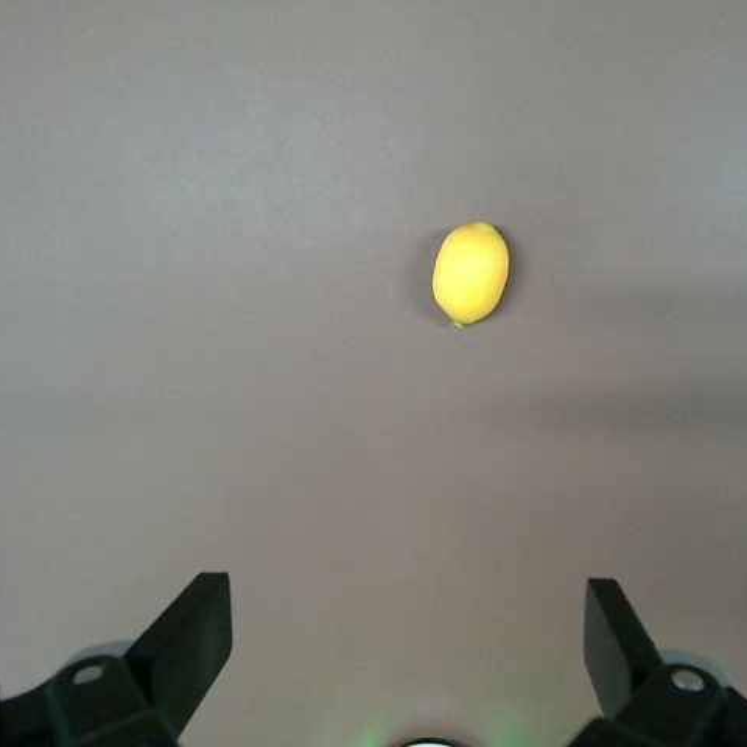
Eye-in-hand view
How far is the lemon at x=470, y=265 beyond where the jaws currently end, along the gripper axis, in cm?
34.4

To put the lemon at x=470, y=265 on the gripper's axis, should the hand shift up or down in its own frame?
up

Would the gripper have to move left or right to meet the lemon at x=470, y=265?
right

